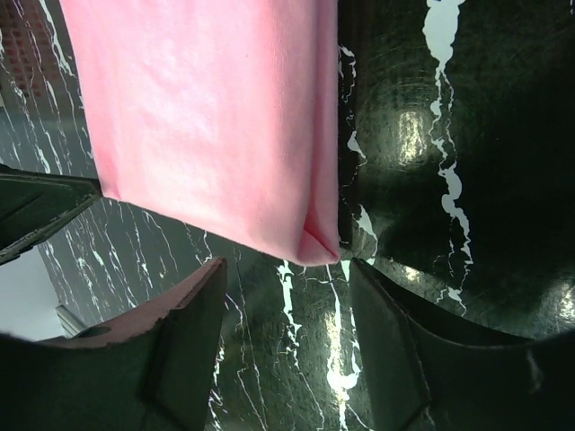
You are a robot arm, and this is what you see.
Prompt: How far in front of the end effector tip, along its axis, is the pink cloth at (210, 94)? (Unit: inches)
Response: 2.3 inches

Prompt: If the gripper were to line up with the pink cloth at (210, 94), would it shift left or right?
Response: Left

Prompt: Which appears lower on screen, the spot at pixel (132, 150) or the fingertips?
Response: The fingertips

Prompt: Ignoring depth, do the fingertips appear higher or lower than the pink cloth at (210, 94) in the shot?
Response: Lower

